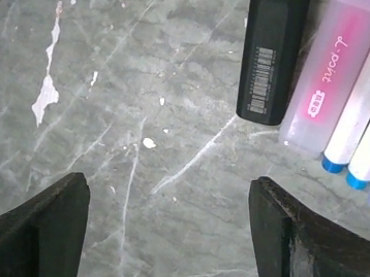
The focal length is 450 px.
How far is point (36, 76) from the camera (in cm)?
29.8
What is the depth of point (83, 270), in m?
0.331
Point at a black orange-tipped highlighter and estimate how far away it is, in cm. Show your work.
Location: (275, 39)
Opposite edges: (249, 8), (306, 19)
Apparent size = √((306 - 249)² + (19 - 8)²) = 58 px
Real size ≈ 2.6 cm
Depth = focal length · real size / apparent size = 450 · 2.6 / 58 = 20.2 cm
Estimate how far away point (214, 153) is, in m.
0.254
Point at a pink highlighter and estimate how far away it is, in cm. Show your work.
Location: (339, 60)
Opposite edges: (317, 29), (367, 51)
Apparent size = √((367 - 317)² + (51 - 29)²) = 55 px
Real size ≈ 2.3 cm
Depth = focal length · real size / apparent size = 450 · 2.3 / 55 = 18.8 cm
